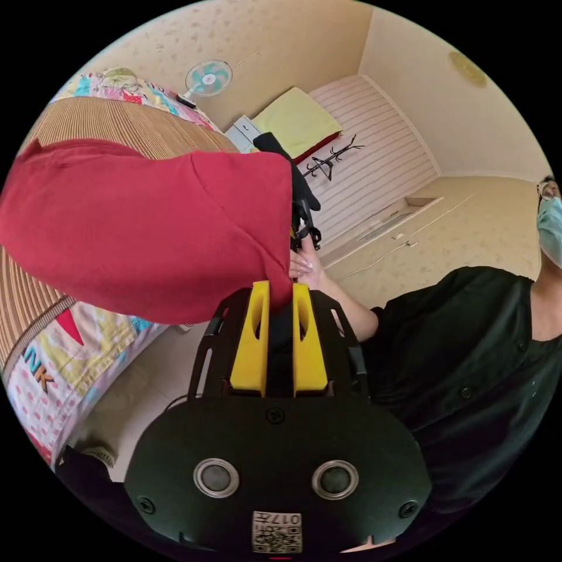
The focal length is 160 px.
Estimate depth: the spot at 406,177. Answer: 208.7 centimeters
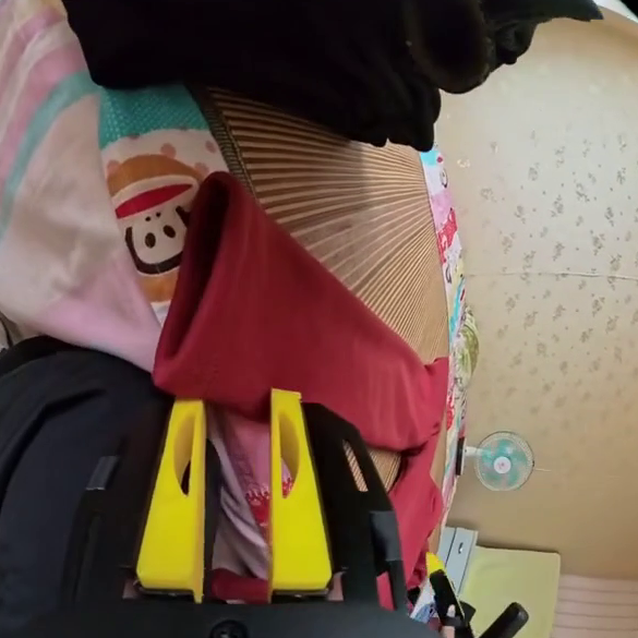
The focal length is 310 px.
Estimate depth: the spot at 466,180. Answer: 164.2 centimeters
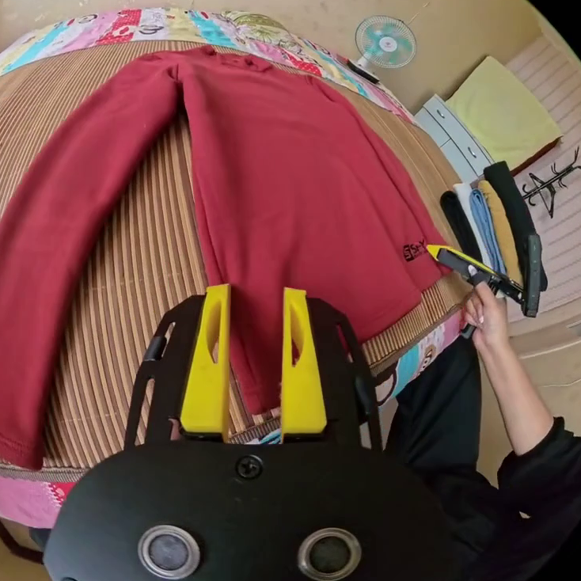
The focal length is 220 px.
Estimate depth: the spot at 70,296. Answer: 13.1 centimeters
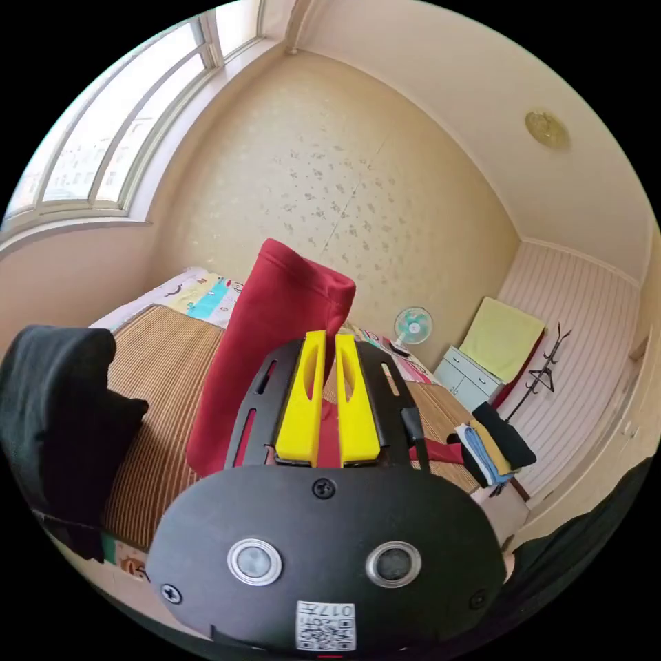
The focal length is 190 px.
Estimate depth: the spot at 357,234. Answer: 175.0 centimeters
